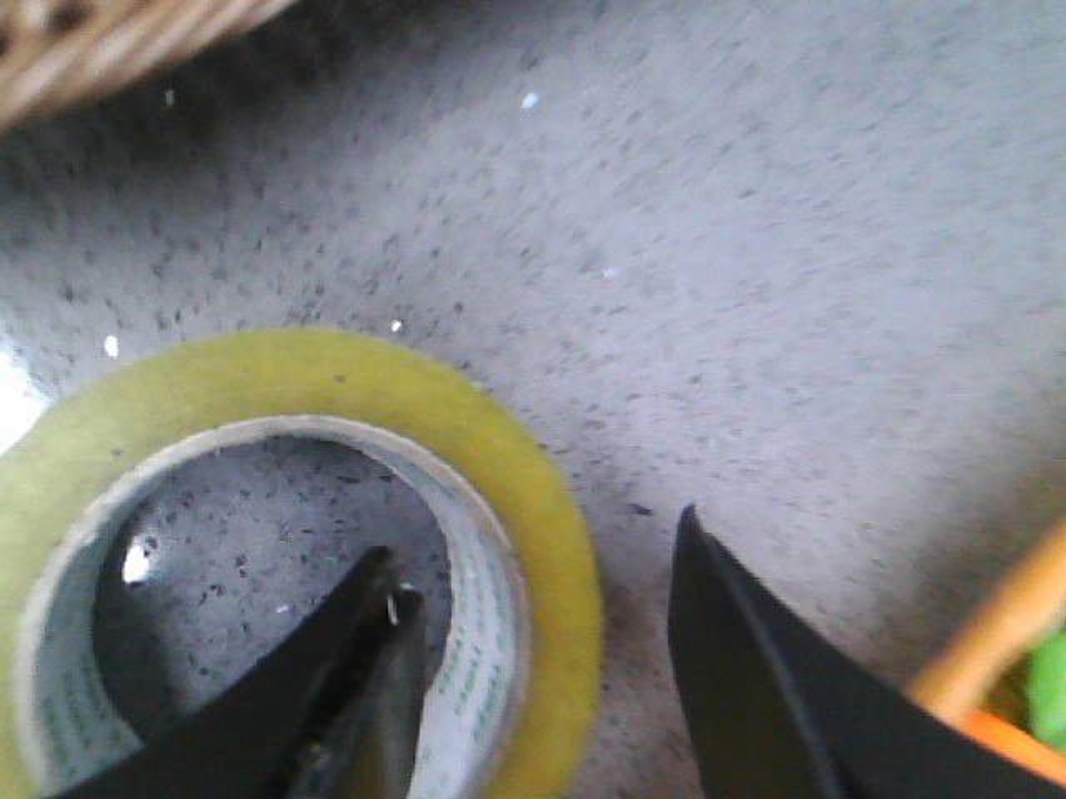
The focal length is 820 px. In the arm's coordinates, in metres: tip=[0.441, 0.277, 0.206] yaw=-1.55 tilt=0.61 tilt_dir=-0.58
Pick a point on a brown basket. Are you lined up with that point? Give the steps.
Brown basket: pixel (69, 50)
Spot straight below the gripper: (478, 581)
Offset right in the image ≈ -0.064 m
Offset up in the image ≈ 0.075 m
Image right, in the arm's axes = (cos(yaw), sin(yaw)) = (cos(-1.55), sin(-1.55)) = (0.021, -1.000)
Image up, in the arm's axes = (-sin(yaw), cos(yaw)) = (1.000, 0.021)
Move = offset right × image right + offset up × image up = -0.064 × (0.021, -1.000) + 0.075 × (1.000, 0.021) = (0.074, 0.066) m
New position = tip + move = (0.441, 0.277) + (0.074, 0.066) = (0.515, 0.343) m
Distance to move = √(0.074² + 0.066²) = 0.099 m
Lined up (within 0.02 m)? 0.099 ≥ 0.02, so no
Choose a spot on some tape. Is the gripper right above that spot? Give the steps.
Tape: pixel (512, 691)
Spot straight below the gripper: (478, 581)
Offset right in the image ≈ 0.007 m
Offset up in the image ≈ -0.020 m
Image right, in the arm's axes = (cos(yaw), sin(yaw)) = (cos(-1.55), sin(-1.55)) = (0.021, -1.000)
Image up, in the arm's axes = (-sin(yaw), cos(yaw)) = (1.000, 0.021)
Move = offset right × image right + offset up × image up = 0.007 × (0.021, -1.000) + (-0.020) × (1.000, 0.021) = (-0.020, -0.007) m
New position = tip + move = (0.441, 0.277) + (-0.020, -0.007) = (0.421, 0.270) m
Distance to move = √((-0.020)² + (-0.007)²) = 0.021 m
Lined up (within 0.02 m)? 0.021 ≥ 0.02, so no
